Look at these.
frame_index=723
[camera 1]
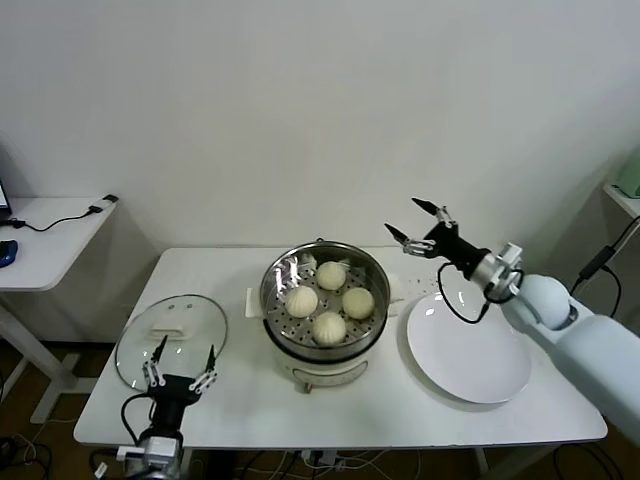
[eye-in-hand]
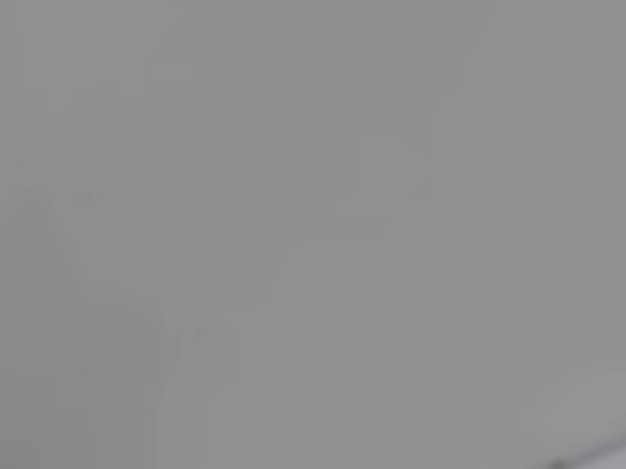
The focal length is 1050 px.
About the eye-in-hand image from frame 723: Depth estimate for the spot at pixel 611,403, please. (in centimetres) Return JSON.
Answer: {"value_cm": 68.4}
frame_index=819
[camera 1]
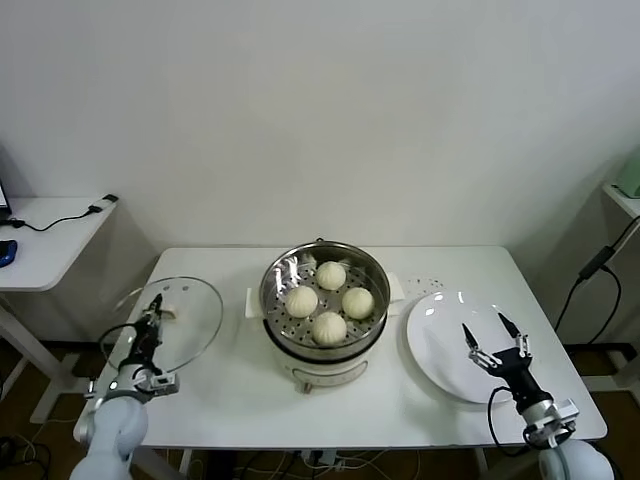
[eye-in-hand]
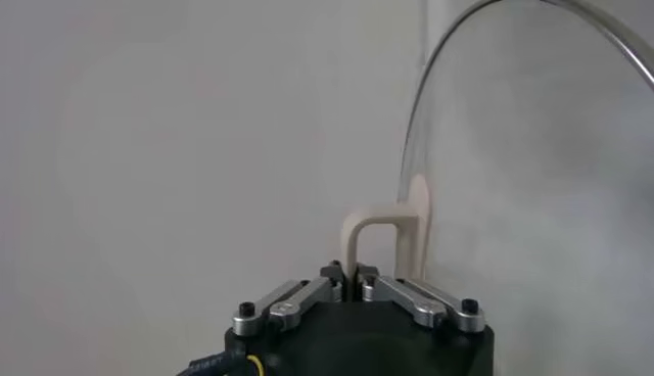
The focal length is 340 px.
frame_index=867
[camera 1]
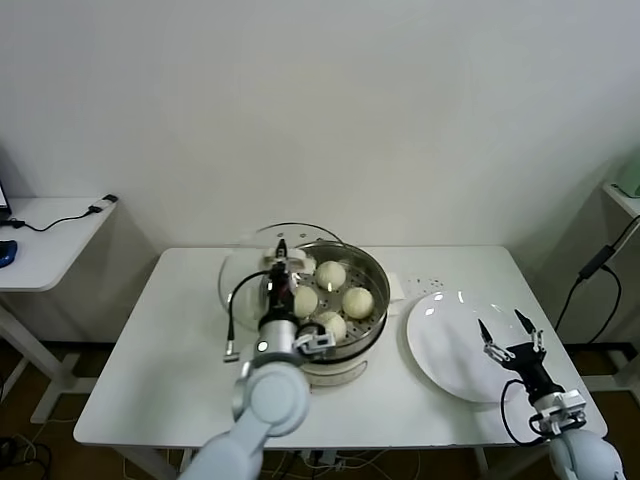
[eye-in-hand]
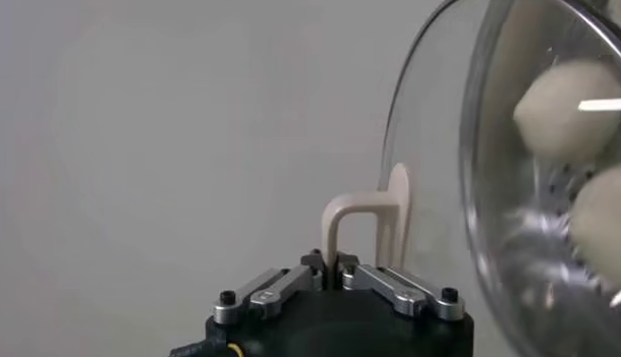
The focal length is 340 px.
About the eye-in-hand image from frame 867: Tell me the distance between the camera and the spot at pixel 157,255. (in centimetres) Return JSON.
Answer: {"value_cm": 58.6}
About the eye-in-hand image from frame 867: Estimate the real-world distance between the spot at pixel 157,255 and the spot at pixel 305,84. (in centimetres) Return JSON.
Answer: {"value_cm": 39.0}
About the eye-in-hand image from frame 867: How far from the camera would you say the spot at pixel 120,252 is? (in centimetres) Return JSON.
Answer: {"value_cm": 58.9}
